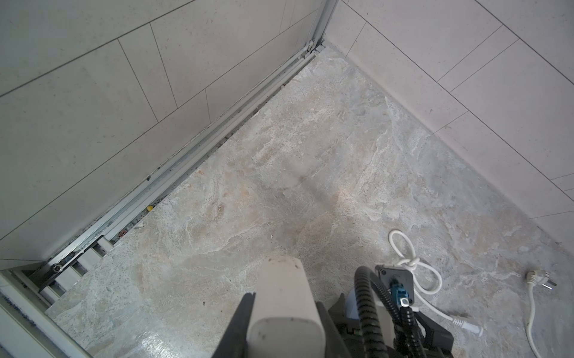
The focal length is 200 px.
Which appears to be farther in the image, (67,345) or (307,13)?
(307,13)

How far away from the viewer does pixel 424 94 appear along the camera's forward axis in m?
0.51

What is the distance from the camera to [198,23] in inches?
9.62

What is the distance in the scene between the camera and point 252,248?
32.1 cm

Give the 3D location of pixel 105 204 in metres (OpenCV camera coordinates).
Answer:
(-0.268, 0.025, 0.309)

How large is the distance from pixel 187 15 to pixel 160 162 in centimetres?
22.1

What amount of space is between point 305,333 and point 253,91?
479 mm

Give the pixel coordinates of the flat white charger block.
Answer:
[284,284]

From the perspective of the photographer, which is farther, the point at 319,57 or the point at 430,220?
the point at 319,57

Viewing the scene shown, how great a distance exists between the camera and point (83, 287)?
0.26 meters

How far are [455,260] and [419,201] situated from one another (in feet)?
0.41

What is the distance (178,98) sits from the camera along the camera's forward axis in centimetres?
29.8

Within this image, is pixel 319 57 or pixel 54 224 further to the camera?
pixel 319 57

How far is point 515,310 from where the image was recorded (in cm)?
40.4

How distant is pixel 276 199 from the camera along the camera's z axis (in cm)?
35.6

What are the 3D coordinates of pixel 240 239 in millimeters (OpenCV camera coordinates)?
(-62, 79, 321)

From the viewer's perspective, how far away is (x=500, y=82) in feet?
1.37

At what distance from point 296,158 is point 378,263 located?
0.24m
